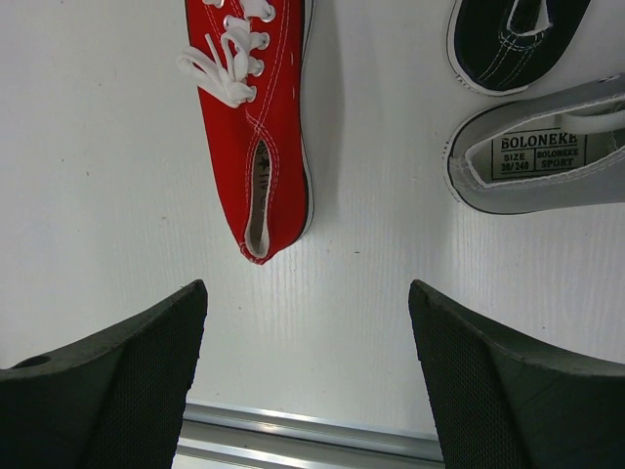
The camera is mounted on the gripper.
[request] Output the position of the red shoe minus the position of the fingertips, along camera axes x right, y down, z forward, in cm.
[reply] [-3.6, -12.3, 6.7]
